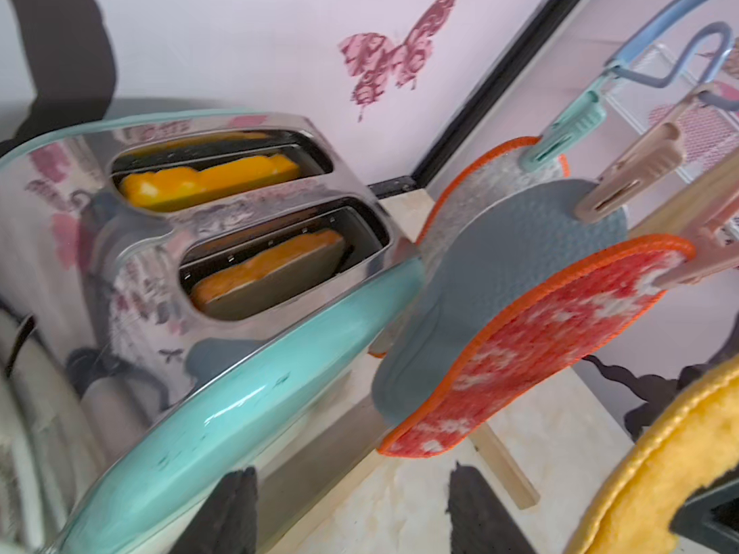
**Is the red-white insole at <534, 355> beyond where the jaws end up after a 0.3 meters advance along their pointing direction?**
no

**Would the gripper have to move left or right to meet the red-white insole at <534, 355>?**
right

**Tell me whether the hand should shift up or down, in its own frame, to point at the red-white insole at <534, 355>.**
down

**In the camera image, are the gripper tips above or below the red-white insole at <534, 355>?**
below

